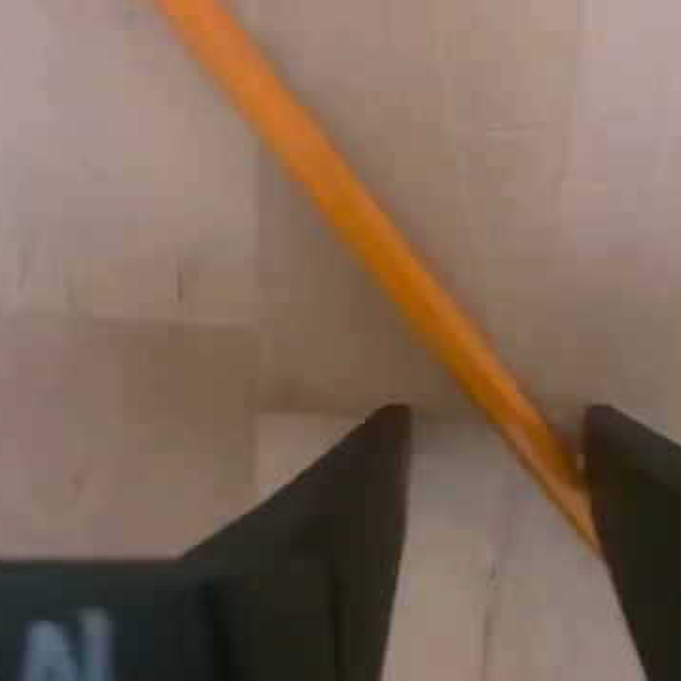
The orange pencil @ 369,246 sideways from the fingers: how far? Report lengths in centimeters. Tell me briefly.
1.7 centimetres to the left to line up with the orange pencil @ 369,246.
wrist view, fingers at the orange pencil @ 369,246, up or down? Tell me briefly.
Up, in the camera frame.
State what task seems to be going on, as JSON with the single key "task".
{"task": "picking up or putting down an orange pencil"}
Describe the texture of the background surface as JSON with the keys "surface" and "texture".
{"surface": "tabletop", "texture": "light wood grain with visible seams"}
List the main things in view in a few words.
orange pencil, wooden surface, dark gripper jaws
